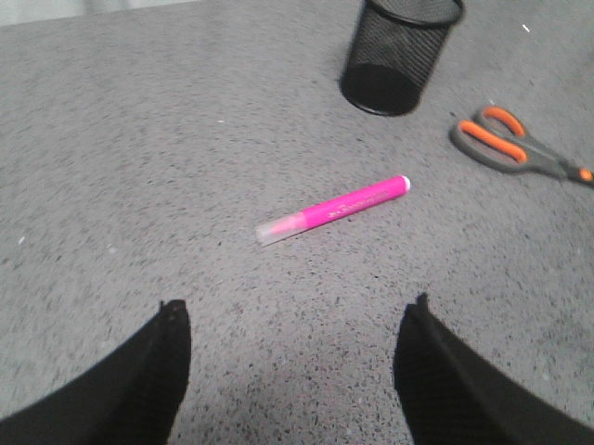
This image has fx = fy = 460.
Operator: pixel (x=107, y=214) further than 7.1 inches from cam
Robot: Yes
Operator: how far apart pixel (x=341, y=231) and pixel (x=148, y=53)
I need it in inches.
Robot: 10.6 inches
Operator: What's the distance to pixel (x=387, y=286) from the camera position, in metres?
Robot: 0.318 metres
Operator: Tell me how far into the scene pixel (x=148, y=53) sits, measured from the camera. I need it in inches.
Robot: 17.8 inches
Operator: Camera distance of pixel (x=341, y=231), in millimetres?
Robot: 344 millimetres
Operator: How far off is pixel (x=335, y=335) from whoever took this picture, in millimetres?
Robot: 292 millimetres
